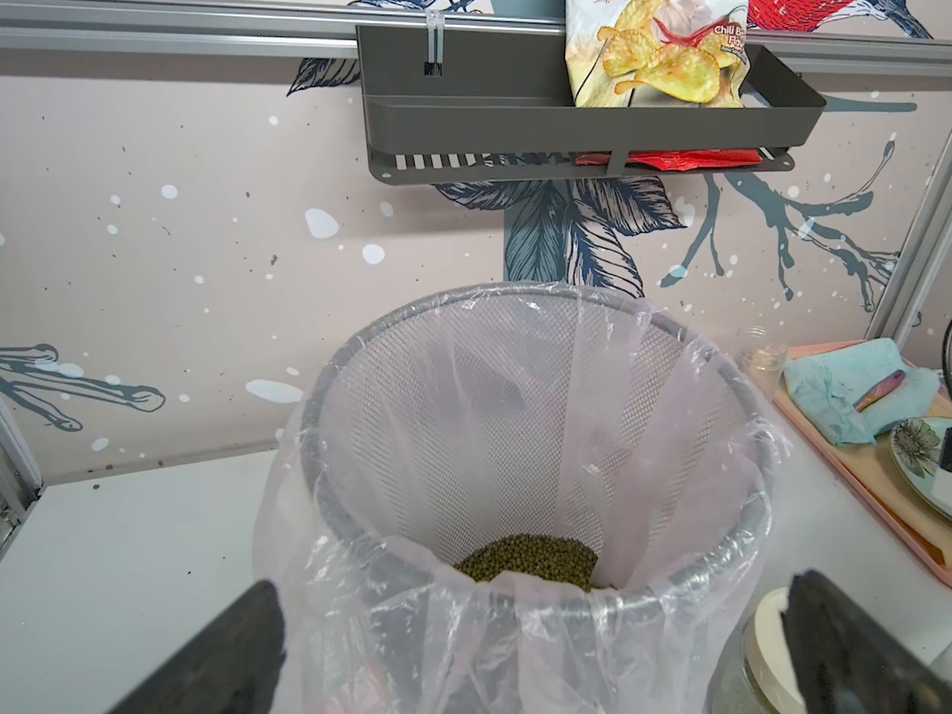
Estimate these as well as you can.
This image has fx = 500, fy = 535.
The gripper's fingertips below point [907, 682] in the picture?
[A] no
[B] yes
A
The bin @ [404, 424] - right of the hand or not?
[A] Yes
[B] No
B
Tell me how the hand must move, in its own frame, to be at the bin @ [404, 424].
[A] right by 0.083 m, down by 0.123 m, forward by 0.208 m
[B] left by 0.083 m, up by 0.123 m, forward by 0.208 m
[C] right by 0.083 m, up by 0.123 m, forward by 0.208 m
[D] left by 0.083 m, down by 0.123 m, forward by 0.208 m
D
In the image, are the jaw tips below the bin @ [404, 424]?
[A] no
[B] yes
B
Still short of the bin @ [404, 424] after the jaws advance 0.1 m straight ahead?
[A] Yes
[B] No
A
